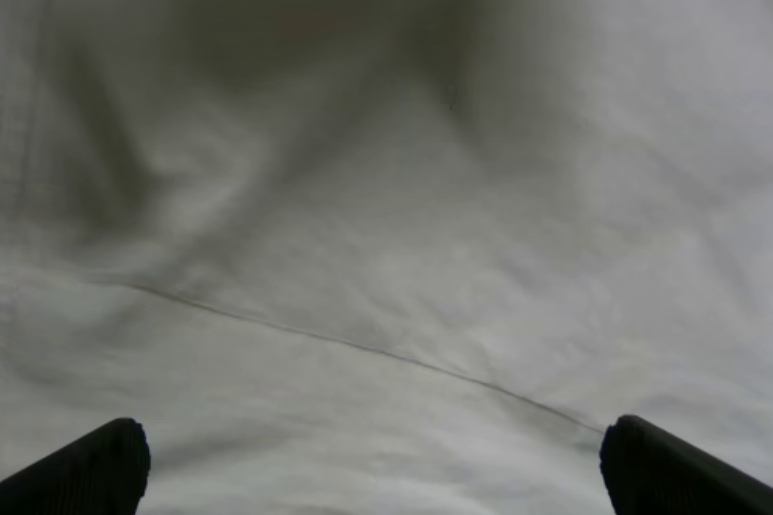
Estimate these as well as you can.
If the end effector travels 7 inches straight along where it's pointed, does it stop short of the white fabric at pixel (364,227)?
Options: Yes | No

No

